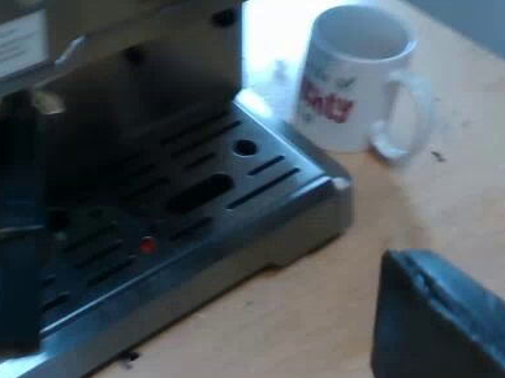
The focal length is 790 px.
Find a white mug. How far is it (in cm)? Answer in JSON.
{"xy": [363, 46], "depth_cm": 66.1}
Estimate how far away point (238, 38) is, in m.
0.588
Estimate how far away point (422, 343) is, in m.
0.102
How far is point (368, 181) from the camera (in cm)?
62.7
